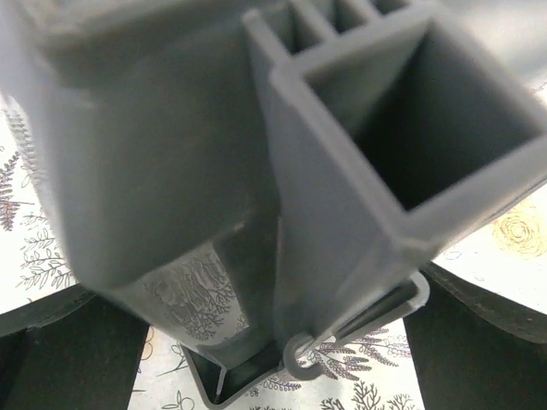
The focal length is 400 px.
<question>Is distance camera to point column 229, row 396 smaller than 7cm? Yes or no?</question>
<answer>No.</answer>
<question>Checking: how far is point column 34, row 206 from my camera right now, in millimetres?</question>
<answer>Approximately 204mm.</answer>
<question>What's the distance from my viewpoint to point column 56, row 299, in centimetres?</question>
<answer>It's roughly 9.6cm from the lens.</answer>
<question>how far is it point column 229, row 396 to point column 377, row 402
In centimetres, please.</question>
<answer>I get 6.2cm.</answer>
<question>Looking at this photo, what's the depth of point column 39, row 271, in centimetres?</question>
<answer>19.0cm or so.</answer>
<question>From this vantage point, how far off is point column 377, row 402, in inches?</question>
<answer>Roughly 6.5in.</answer>
